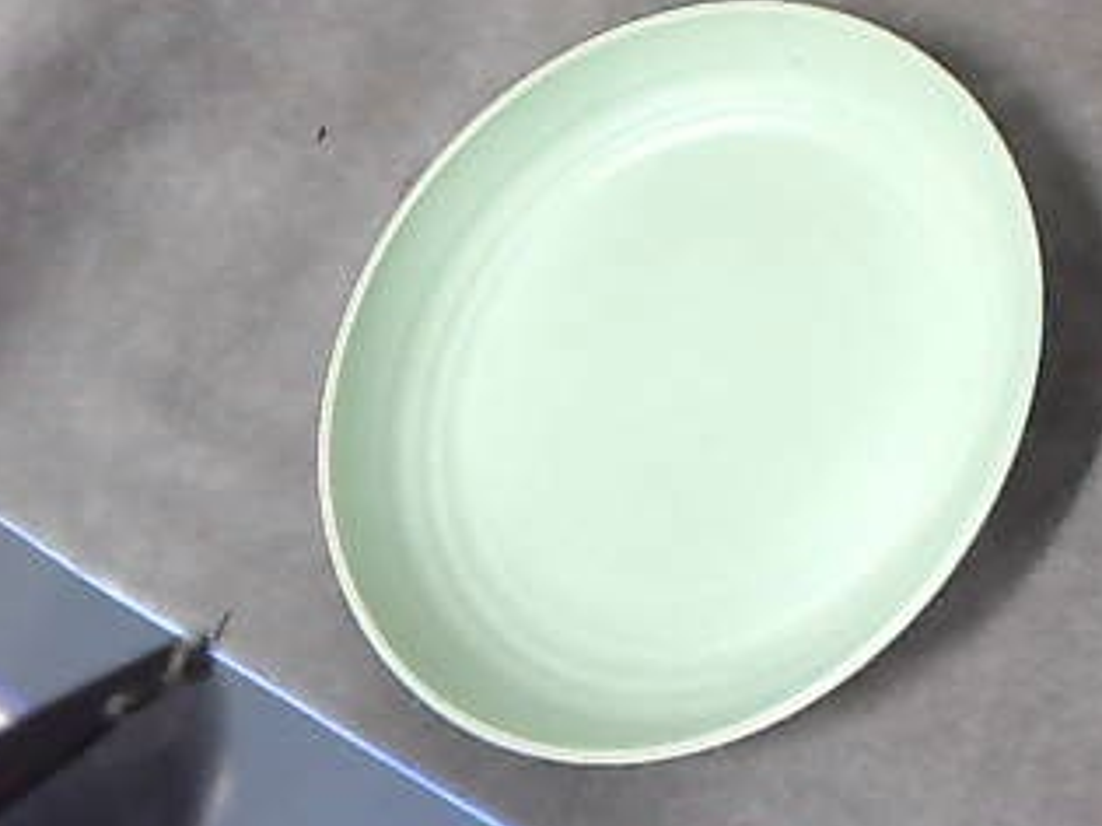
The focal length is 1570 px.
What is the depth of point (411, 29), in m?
0.505
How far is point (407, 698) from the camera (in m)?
0.413
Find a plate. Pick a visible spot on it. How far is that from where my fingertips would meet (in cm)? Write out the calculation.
Where the fingertips would meet: pixel (782, 677), depth ≈ 13.4 cm
Plate: pixel (680, 376), depth ≈ 40.6 cm
Ahead = object depth - fingertip depth = 40.6 - 13.4 = 27.2 cm
Right of the fingertips ≈ -2.7 cm
Down from the fingertips ≈ -2.5 cm
Total distance = √(ahead² + right² + down²) = √(27.2² + (-2.7)² + (-2.5)²) = 27.4 cm
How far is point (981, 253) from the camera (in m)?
0.375
